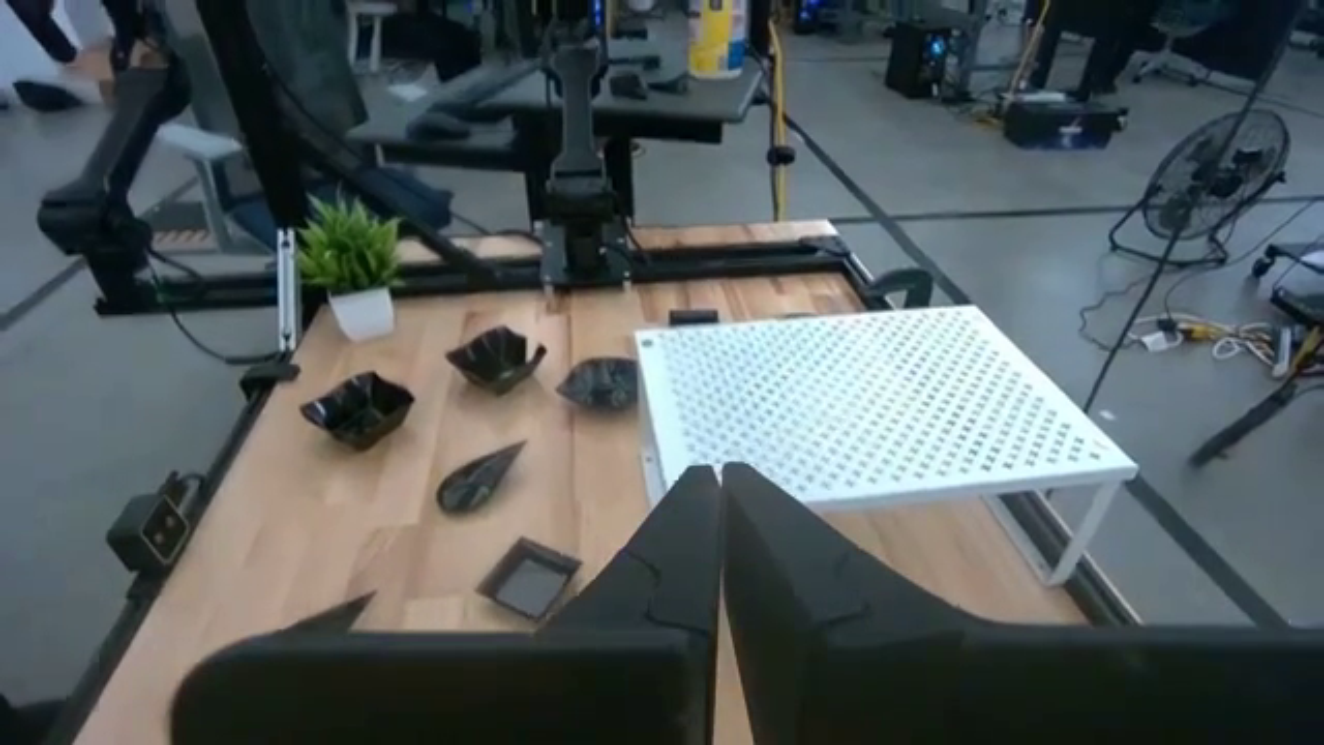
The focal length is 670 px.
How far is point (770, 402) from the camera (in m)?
0.50
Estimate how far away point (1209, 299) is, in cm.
256.1
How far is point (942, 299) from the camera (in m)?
2.53
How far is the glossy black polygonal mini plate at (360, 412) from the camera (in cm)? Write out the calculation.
True size ≈ 8.2 cm
Opposite edges: (328, 431), (403, 387)
Size in pixels = √((403 − 328)² + (431 − 387)²) = 87 px
Depth = focal length × true size / size in pixels = 670 × 8.2 / 87 = 63.1 cm
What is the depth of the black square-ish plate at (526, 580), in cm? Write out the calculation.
True size ≈ 5.6 cm
Opposite edges: (508, 607), (548, 549)
Size in pixels = √((548 − 508)² + (607 − 549)²) = 70 px
Depth = focal length × true size / size in pixels = 670 × 5.6 / 70 = 53.6 cm
